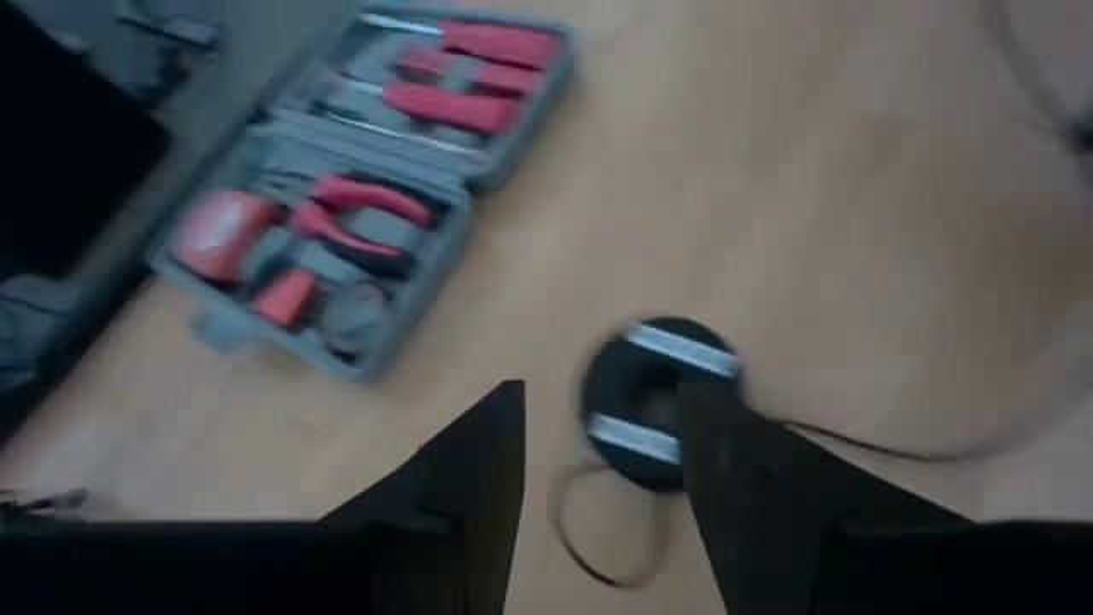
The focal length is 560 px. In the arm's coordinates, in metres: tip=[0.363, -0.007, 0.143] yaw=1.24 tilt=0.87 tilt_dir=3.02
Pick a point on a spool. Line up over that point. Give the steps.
Spool: pixel (636, 429)
Spot straight below the gripper: (654, 516)
Gap right in the image ≈ -0.003 m
Gap up in the image ≈ 0.027 m
Image right, in the arm's axes = (cos(yaw), sin(yaw)) = (cos(1.24), sin(1.24)) = (0.325, 0.946)
Image up, in the arm's axes = (-sin(yaw), cos(yaw)) = (-0.946, 0.325)
Move = gap right × image right + gap up × image up = -0.003 × (0.325, 0.946) + 0.027 × (-0.946, 0.325) = (-0.027, 0.006) m
Target = tip + move = (0.363, -0.007) + (-0.027, 0.006) = (0.336, -0.001) m
Length of the move = √((-0.027)² + 0.006²) = 0.028 m
Lined up before moving (within 0.02 m)? 0.028 ≥ 0.02, so no
